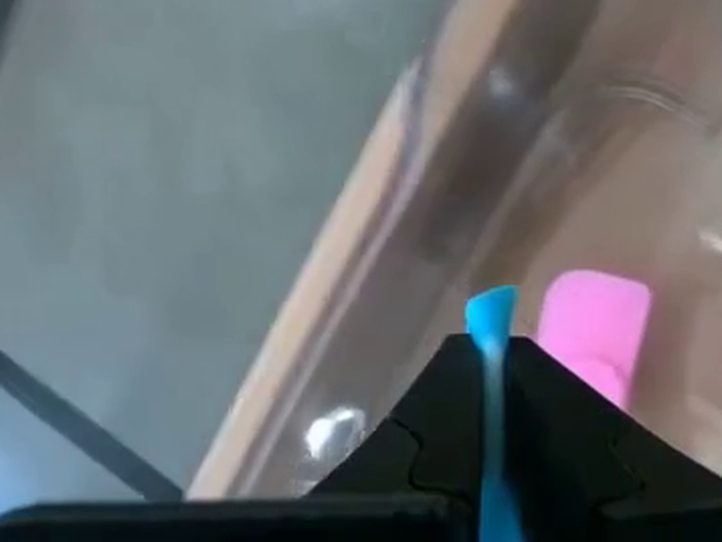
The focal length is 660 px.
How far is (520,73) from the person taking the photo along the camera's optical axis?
200mm

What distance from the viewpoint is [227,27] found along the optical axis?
1204 millimetres

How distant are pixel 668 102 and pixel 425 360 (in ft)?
0.379

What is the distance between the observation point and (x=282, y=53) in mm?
1169

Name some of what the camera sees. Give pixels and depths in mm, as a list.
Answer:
- pink scraper (597, 326): 196 mm
- thin blue scraper (490, 314): 99 mm

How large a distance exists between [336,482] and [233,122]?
1220 millimetres

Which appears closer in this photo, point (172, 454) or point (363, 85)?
point (363, 85)

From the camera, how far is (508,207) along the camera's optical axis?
0.210 m

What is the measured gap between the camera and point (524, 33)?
7.76 inches

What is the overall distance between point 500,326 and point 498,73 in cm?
12.6

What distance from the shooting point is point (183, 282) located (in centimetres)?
131.8

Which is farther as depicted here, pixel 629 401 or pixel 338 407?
pixel 338 407

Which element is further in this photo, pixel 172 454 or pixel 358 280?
pixel 172 454

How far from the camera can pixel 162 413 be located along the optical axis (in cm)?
138.3

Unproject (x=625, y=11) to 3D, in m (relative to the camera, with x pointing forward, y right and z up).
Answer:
(0.187, 0.080, 0.079)

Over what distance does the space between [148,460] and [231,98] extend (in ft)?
2.475

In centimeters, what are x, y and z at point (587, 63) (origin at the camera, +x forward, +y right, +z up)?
(19.4, 7.0, 6.4)

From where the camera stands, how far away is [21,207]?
1449mm
